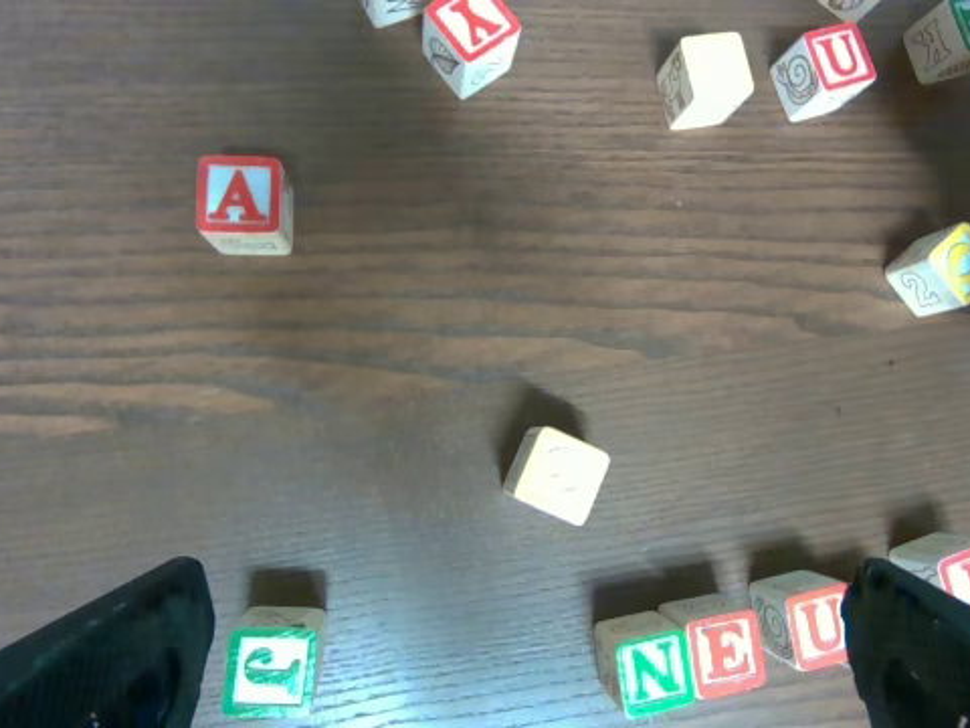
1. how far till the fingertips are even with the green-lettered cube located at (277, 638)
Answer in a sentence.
The forward distance from the fingertips along the gripper's pointing direction to the green-lettered cube located at (277, 638) is 9.3 centimetres.
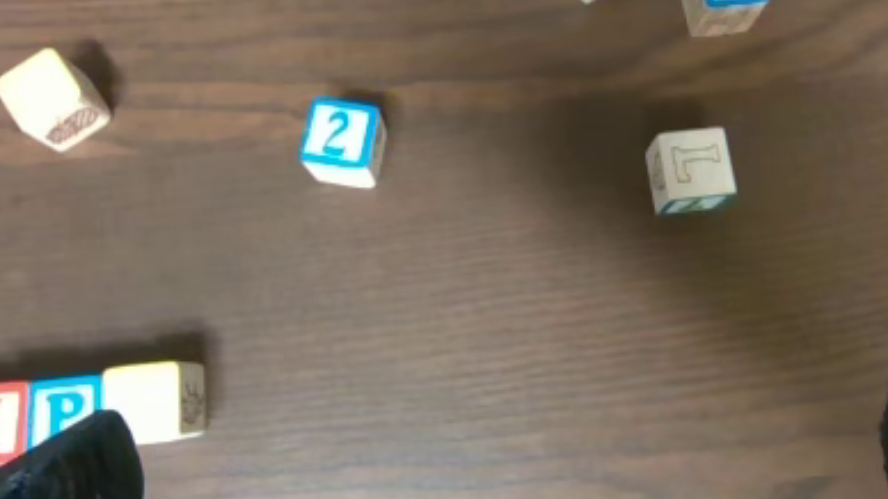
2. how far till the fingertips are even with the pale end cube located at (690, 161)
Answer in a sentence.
The forward distance from the fingertips along the gripper's pointing direction to the pale end cube located at (690, 161) is 22.5 centimetres.
